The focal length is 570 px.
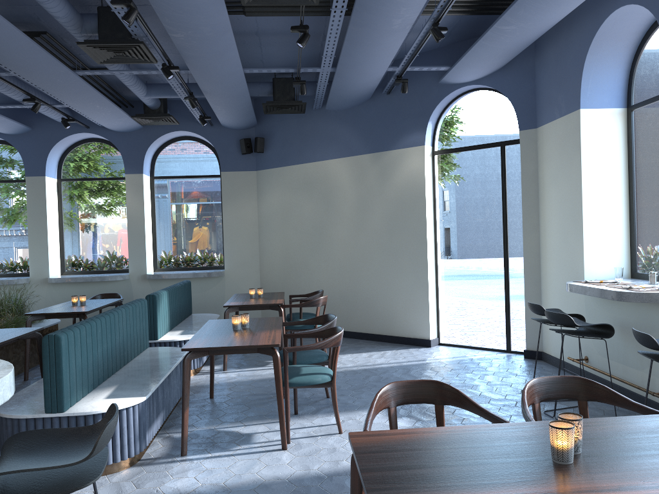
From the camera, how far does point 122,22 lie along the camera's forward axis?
5.09 meters

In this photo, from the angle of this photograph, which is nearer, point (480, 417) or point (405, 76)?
point (480, 417)

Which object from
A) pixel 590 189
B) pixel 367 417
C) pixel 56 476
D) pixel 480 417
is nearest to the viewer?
pixel 56 476

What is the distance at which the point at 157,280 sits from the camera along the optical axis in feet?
31.6

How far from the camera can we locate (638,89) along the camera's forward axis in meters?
5.47

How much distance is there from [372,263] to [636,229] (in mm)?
3552

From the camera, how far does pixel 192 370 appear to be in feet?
21.1

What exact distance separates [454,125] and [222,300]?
15.8 ft

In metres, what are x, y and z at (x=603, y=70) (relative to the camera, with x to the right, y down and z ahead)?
(2.66, -1.71, 5.53)

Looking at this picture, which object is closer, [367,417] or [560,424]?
[560,424]

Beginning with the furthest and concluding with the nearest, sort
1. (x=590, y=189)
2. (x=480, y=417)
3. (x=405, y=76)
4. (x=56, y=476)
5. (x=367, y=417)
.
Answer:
1. (x=405, y=76)
2. (x=590, y=189)
3. (x=480, y=417)
4. (x=367, y=417)
5. (x=56, y=476)

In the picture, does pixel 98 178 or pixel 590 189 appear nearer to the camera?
pixel 590 189

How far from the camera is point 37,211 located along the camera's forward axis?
9466 millimetres

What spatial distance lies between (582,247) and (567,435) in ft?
14.0

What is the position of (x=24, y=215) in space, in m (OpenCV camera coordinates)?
(-5.32, -0.55, 9.93)

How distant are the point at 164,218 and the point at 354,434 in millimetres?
8589

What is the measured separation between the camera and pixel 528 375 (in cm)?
591

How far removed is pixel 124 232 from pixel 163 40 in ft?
14.1

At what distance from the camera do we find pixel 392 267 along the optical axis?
7947 millimetres

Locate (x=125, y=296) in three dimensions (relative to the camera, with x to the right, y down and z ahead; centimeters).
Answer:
(-342, 83, 959)

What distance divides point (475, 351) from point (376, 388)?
83.7 inches

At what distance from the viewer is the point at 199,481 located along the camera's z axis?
11.7 feet

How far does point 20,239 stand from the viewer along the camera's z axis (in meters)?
9.93
